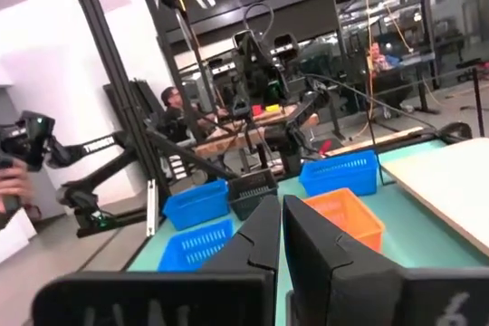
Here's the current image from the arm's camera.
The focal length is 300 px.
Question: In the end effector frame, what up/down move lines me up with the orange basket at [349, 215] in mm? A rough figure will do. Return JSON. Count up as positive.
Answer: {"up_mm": -191}

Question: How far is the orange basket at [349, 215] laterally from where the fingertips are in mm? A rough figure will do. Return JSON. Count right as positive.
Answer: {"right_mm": 135}

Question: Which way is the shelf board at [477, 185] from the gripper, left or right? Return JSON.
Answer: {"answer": "right"}

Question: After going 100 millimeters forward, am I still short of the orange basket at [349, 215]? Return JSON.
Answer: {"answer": true}

